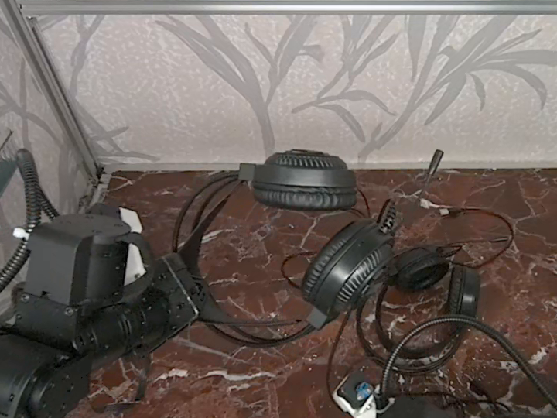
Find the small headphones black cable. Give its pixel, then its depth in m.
(444, 211), 1.157 m
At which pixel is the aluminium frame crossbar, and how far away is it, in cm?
(29, 2), 95.7 cm
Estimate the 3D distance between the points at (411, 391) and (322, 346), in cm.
16.5
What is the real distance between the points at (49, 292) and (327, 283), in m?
0.22
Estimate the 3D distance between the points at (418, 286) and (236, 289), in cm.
33.5
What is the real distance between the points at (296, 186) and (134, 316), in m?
0.18
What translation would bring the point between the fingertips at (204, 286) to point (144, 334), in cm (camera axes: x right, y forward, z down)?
-2.1, -13.2, 2.7
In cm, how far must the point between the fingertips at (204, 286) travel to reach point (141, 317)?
13.7
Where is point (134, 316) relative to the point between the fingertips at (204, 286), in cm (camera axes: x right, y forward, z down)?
-2.6, -14.2, 1.0
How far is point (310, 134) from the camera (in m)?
1.21
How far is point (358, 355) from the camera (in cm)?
95.8
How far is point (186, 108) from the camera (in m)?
1.16
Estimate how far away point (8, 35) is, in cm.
97.2
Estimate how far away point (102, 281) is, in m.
0.43
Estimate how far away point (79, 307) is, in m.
0.41
